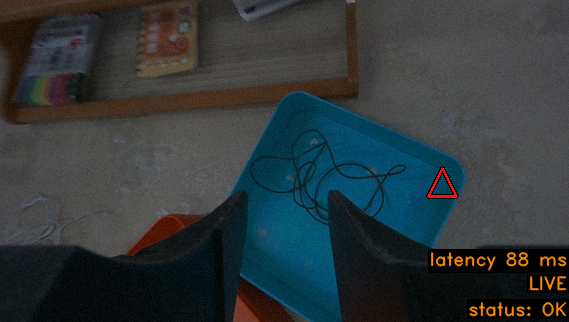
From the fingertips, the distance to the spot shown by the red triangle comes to 21.6 cm.
